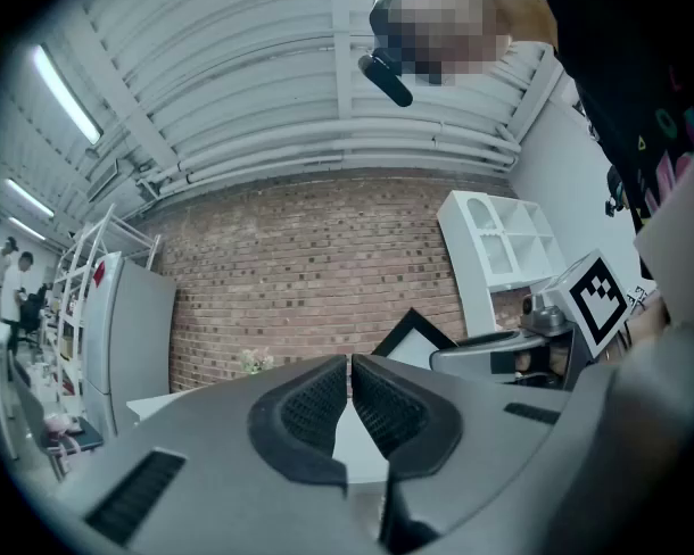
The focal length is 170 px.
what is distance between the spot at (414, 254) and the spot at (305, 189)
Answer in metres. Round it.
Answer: 1.1 meters
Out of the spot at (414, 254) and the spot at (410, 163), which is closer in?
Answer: The spot at (414, 254)
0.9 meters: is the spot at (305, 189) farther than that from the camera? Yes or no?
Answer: Yes
